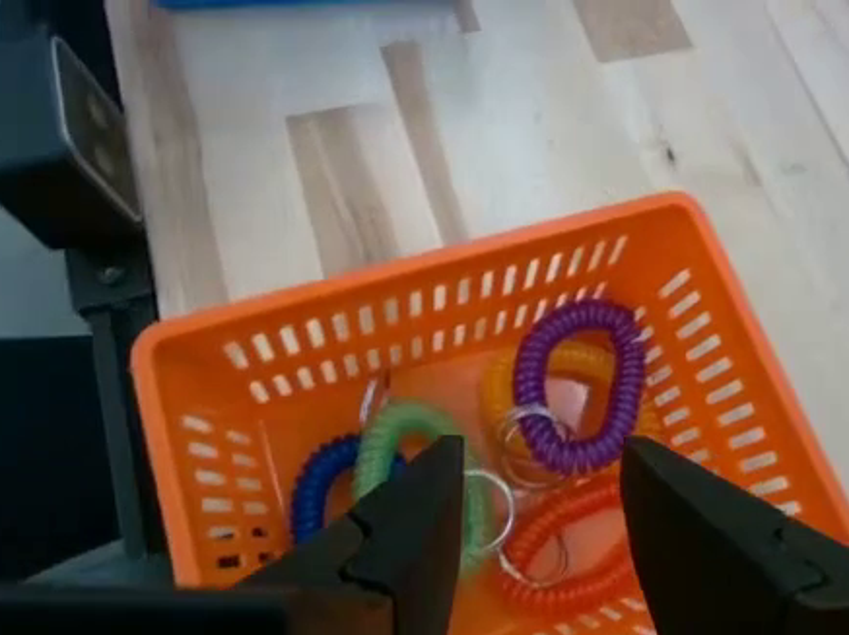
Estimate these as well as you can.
(1) Cutting the print down the middle and keeping only the right piece, would you still have most of the orange coil @ x=593, y=585?
Solution: Yes.
(2) In a NumPy image array indexed as img[row, col] with row 0 at the top, is the row index of the purple coil @ x=572, y=457 larger than that of the orange coil @ x=593, y=585?
Solution: No.
(3) In pixel coordinates where y counts downward from the top row, which of the purple coil @ x=572, y=457 or the orange coil @ x=593, y=585 has the larger y value?
Solution: The orange coil.
